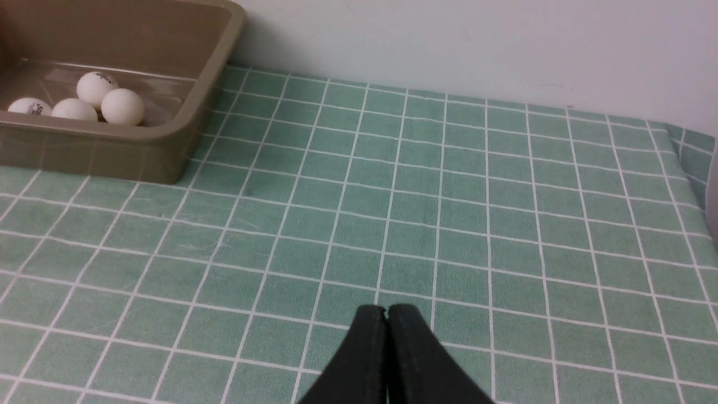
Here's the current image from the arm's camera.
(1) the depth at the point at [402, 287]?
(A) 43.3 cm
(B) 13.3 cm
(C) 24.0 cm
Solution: A
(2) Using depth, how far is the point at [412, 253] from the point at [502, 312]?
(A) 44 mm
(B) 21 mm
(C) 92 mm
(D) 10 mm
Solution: C
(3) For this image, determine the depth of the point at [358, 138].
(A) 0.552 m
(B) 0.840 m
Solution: A
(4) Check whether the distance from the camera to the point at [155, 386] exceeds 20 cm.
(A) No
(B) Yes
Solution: B
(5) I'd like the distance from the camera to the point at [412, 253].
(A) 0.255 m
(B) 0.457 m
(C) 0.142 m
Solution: B
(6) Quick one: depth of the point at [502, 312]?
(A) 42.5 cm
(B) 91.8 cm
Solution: A
